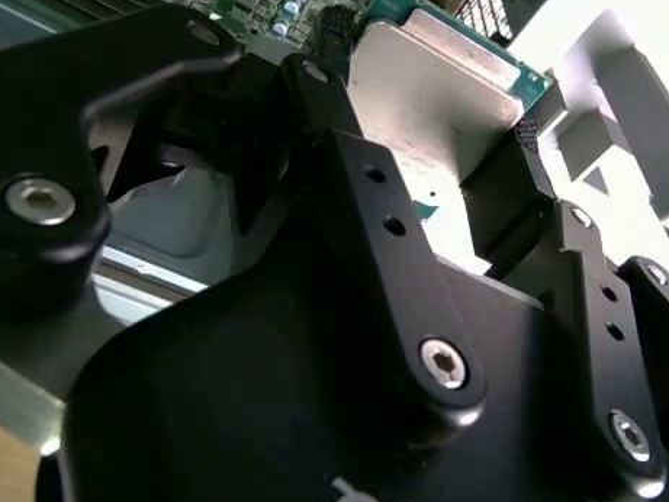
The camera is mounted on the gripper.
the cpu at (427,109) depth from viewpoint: 0.143 meters
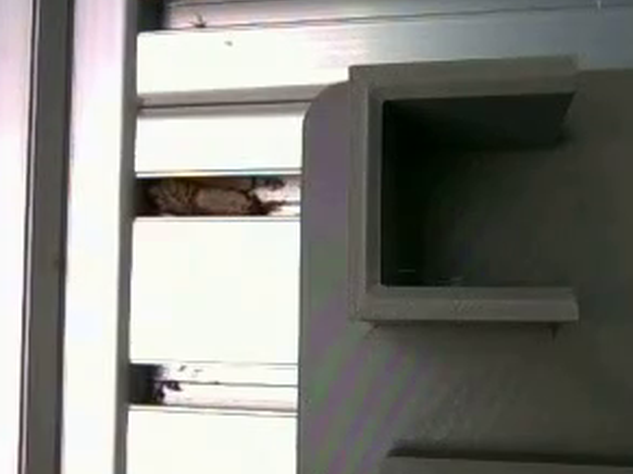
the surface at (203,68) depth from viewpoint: 0.185 meters
